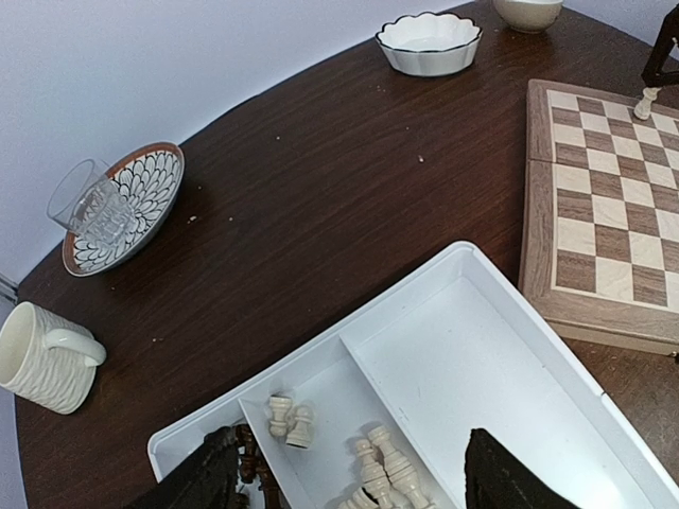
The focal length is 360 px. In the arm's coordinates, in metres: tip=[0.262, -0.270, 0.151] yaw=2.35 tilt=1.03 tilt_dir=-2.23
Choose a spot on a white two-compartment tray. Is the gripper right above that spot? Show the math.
White two-compartment tray: at (447, 355)
Spot straight below the gripper: (395, 462)
Offset right in the picture ≈ 0.036 m
Offset up in the picture ≈ 0.070 m
Picture right, in the arm's axes = (cos(yaw), sin(yaw)) = (cos(2.35), sin(2.35)) = (-0.703, 0.711)
Picture up, in the arm's axes = (-sin(yaw), cos(yaw)) = (-0.711, -0.703)
Move = offset right × picture right + offset up × picture up = 0.036 × (-0.703, 0.711) + 0.070 × (-0.711, -0.703) = (-0.075, -0.024) m
Target = tip + move = (0.262, -0.270) + (-0.075, -0.024) = (0.187, -0.294) m
Distance to move = √((-0.075)² + (-0.024)²) = 0.079 m
Lined up (within 0.02 m)? 0.079 ≥ 0.02, so no
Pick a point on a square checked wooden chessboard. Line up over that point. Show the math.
Square checked wooden chessboard: at (599, 260)
Spot straight below the gripper: (395, 462)
Offset right in the picture ≈ 0.158 m
Offset up in the picture ≈ 0.113 m
Picture right, in the arm's axes = (cos(yaw), sin(yaw)) = (cos(2.35), sin(2.35)) = (-0.703, 0.711)
Picture up, in the arm's axes = (-sin(yaw), cos(yaw)) = (-0.711, -0.703)
Move = offset right × picture right + offset up × picture up = 0.158 × (-0.703, 0.711) + 0.113 × (-0.711, -0.703) = (-0.191, 0.033) m
Target = tip + move = (0.262, -0.270) + (-0.191, 0.033) = (0.071, -0.237) m
Distance to move = √((-0.191)² + 0.033²) = 0.194 m
Already lined up (within 0.02 m)? 0.194 ≥ 0.02, so no
